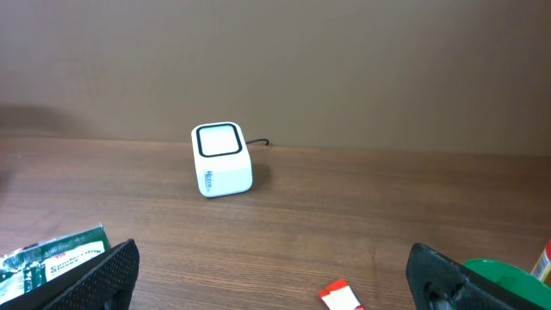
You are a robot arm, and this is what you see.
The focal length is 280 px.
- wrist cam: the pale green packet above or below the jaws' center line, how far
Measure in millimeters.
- The pale green packet is 177 mm down.
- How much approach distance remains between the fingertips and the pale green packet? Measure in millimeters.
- 166 mm or so.
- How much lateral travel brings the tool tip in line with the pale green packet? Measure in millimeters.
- Roughly 273 mm to the left for the pale green packet.
